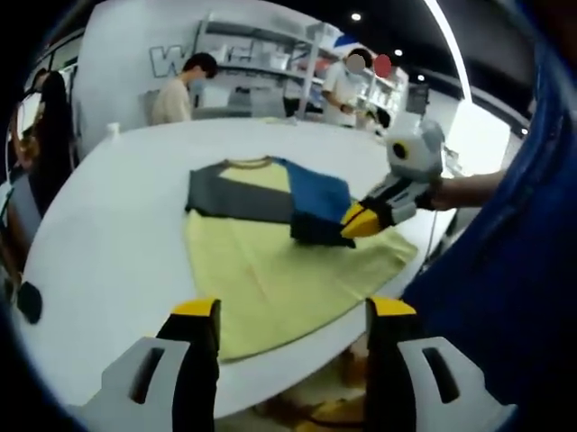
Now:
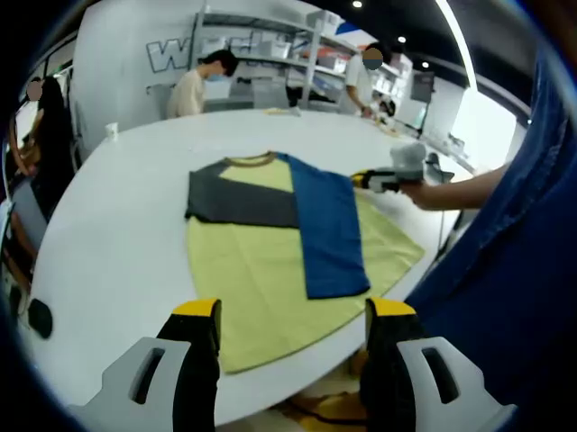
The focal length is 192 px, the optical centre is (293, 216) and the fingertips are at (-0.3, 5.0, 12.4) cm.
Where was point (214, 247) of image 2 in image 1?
[212, 239]
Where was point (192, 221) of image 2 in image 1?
[192, 215]
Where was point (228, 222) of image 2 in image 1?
[227, 217]
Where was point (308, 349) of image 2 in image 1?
[306, 338]
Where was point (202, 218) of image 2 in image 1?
[202, 212]
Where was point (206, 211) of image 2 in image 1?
[206, 205]
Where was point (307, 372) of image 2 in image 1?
[305, 362]
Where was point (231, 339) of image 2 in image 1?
[229, 327]
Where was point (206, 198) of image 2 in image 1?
[206, 194]
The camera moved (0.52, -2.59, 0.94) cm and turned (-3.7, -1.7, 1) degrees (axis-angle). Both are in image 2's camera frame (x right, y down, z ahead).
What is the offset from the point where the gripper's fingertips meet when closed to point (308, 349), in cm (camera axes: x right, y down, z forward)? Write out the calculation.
Same point in image 1: (306, 338)
Lens distortion: too large to triangulate
Depth ≈ 17.1 cm
Right of the camera ≈ 1.7 cm
Down from the camera ≈ 14.5 cm
From the fingertips = (right, down, depth) − fingertips = (1.7, 14.5, 17.1) − (-0.3, 5.0, 12.4) = (2.0, 9.5, 4.7) cm
Between the fingers? no
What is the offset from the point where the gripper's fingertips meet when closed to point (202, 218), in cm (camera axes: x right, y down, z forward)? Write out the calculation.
Same point in image 1: (202, 212)
Lens distortion: small
With the camera's turn undone = (202, 212) rotated by (3.7, 1.7, -1) degrees = (208, 201)
Parallax in y = 201 − 218 = -17 px
Pixels from centre = 201 − 216 = -15 px
Depth = (focal length × move down − pixels from centre × move ahead) ÷ parallax = (192 × (-2.59) − (-15) × 0.94) ÷ (-17) = (-497.28 − (-14.1)) ÷ (-17) = -483.18 ÷ (-17) = 28.4 cm
Right of the camera ≈ -14.6 cm
Down from the camera ≈ 0.3 cm
From the fingertips = (right, down, depth) − fingertips = (-14.6, 0.3, 28.4) − (-0.3, 5.0, 12.4) = (-14.3, -4.7, 16.0) cm
Between the fingers? no
